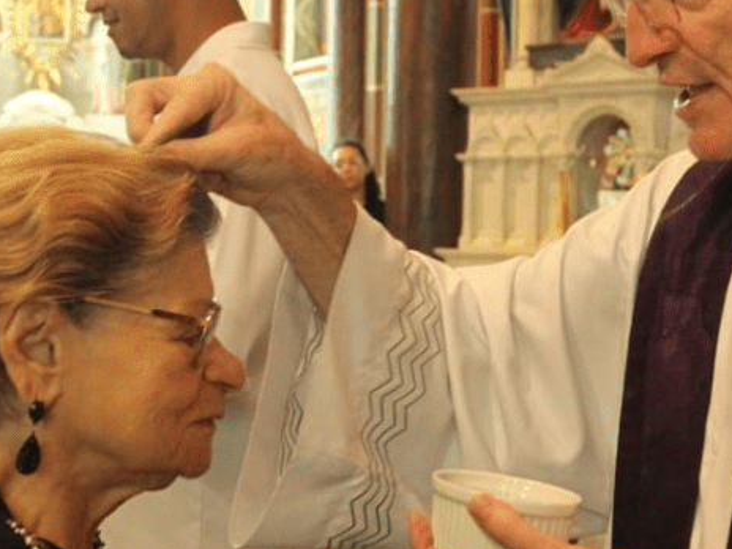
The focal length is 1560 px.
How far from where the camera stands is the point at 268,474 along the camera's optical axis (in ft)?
6.77

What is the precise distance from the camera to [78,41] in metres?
16.7

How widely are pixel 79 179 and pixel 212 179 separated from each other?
0.93 ft

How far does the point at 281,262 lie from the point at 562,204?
586 centimetres

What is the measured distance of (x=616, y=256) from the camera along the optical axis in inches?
80.3

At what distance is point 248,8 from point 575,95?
839cm

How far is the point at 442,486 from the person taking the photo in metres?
1.59

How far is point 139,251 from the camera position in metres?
1.67

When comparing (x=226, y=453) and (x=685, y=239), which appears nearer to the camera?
(x=685, y=239)

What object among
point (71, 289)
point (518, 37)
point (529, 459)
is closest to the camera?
point (71, 289)

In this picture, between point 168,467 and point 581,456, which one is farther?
point 581,456

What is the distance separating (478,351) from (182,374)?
510 mm

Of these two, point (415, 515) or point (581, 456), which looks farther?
point (581, 456)

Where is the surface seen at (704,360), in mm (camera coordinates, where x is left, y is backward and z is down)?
(-381, -1779, 97)

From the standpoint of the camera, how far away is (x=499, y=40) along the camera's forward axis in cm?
887

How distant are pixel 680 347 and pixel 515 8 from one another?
6.71m

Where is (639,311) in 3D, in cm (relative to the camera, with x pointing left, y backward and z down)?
(-33, -189, 4)

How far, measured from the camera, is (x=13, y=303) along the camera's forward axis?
1590 mm

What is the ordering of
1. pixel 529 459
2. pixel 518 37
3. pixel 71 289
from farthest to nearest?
1. pixel 518 37
2. pixel 529 459
3. pixel 71 289

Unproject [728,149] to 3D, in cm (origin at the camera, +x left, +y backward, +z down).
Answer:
(-38, -164, -13)

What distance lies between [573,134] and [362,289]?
6024 mm

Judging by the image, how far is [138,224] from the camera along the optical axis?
166 cm

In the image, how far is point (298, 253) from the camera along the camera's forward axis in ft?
6.73
